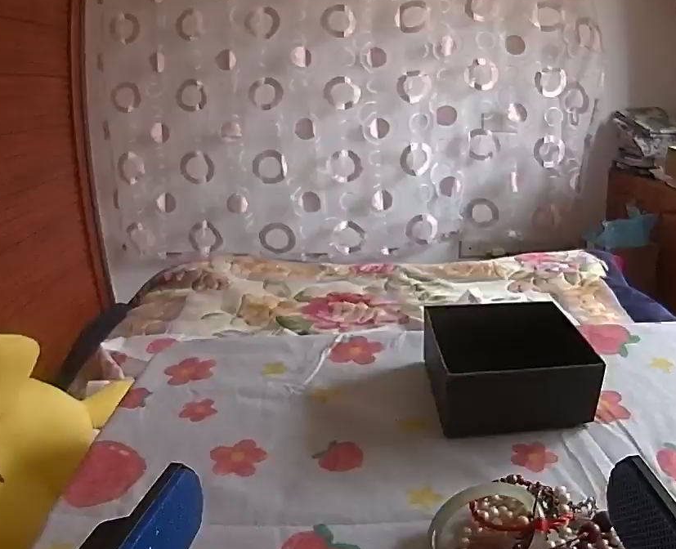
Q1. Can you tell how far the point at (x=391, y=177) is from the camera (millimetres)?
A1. Maybe 2185 mm.

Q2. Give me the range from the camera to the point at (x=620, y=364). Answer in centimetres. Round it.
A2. The point at (x=620, y=364) sits about 44 cm away.

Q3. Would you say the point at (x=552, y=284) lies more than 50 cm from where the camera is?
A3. Yes

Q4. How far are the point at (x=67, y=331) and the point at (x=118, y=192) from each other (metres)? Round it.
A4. The distance is about 1.23 m.

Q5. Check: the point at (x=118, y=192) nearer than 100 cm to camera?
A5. No

